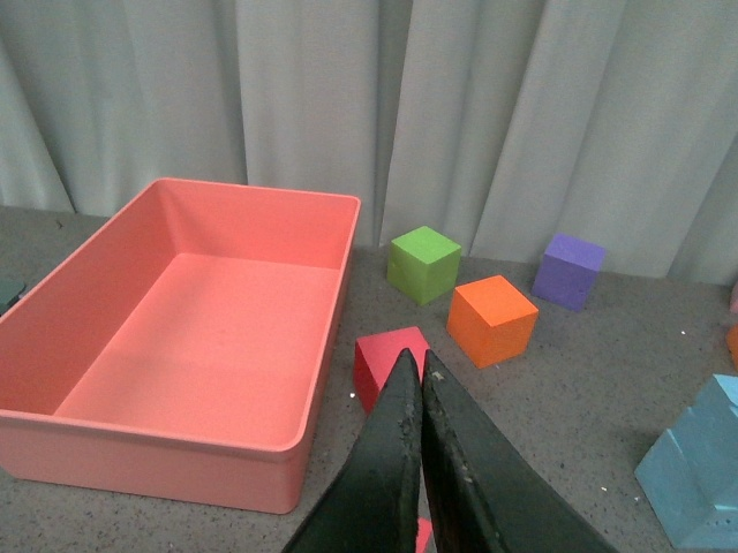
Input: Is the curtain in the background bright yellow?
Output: No, it's light grey.
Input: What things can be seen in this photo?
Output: A coral bin, several coloured blocks, a dark gripper and a curtain are in view on a speckled grey surface.
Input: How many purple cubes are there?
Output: There is one purple cube.
Input: Which object has the greater depth, the orange cube at pixel 492,319 or the purple cube at pixel 570,271? Return JSON.
Output: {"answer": "purple cube"}
Input: Which is farther away in this picture, the spot at 118,466 or the spot at 359,22? Return JSON.
Output: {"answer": "spot at 359,22"}
